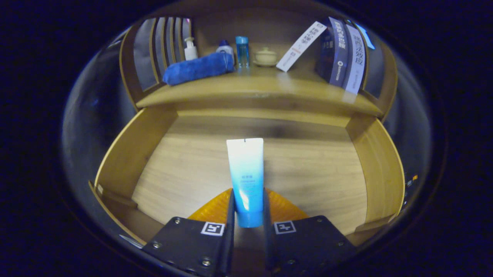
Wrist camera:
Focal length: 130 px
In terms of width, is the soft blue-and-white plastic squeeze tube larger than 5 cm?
no
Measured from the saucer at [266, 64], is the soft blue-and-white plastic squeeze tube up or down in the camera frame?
down
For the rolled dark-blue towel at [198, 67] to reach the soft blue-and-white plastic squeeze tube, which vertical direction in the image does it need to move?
down
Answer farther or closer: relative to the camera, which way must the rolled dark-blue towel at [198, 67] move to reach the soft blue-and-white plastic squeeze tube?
closer
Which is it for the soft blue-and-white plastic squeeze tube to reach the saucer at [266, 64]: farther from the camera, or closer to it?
farther
